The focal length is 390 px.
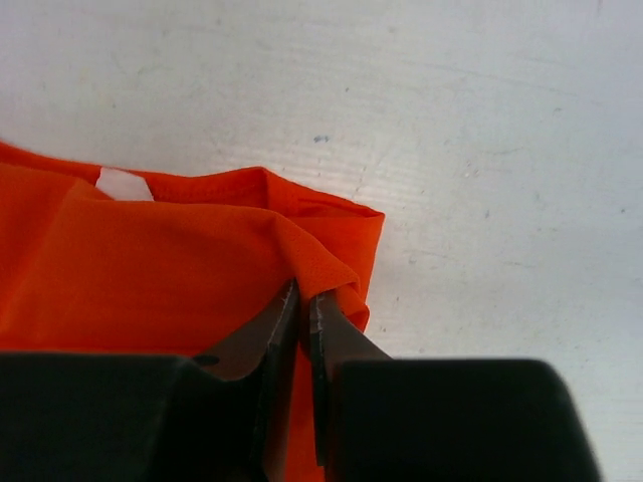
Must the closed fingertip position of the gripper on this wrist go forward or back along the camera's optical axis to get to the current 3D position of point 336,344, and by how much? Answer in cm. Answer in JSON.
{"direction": "back", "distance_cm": 6.3}

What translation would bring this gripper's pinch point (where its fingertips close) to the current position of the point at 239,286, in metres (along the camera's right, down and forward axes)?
(-0.030, 0.001, 0.023)

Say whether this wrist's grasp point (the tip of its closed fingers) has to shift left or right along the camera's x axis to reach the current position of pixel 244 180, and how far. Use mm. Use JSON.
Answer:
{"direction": "left", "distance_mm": 30}

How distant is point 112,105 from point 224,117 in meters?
0.051

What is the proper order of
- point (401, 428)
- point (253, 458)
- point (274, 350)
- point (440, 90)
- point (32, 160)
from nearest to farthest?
point (401, 428), point (253, 458), point (274, 350), point (32, 160), point (440, 90)

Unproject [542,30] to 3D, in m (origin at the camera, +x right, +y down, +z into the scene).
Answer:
(0.116, -0.114, 0.205)

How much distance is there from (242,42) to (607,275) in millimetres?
233

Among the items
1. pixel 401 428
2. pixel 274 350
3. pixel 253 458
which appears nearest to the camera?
pixel 401 428

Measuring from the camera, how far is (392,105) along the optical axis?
7.76 inches

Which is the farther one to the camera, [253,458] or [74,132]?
[74,132]

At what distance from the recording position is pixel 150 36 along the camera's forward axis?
0.179 metres

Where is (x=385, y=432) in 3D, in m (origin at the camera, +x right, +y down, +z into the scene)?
(0.005, 0.015, 0.031)

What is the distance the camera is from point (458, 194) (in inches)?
8.10

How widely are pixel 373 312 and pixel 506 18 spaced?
16.8 centimetres

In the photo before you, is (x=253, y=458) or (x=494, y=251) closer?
(x=253, y=458)

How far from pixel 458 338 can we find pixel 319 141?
12.8 centimetres

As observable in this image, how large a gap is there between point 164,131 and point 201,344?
10.1cm

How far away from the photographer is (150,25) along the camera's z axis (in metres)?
0.178

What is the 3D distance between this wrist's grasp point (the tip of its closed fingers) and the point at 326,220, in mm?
44

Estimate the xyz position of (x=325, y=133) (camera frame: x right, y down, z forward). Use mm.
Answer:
(2, -56, 193)

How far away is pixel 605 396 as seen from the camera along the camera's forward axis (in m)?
0.228

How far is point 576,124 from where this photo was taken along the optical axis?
0.695 feet

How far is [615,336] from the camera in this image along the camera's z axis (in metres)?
0.226

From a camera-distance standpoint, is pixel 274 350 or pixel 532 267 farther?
pixel 532 267

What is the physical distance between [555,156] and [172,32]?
204 mm

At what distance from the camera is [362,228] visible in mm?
187

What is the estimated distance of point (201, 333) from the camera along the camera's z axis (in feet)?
0.583
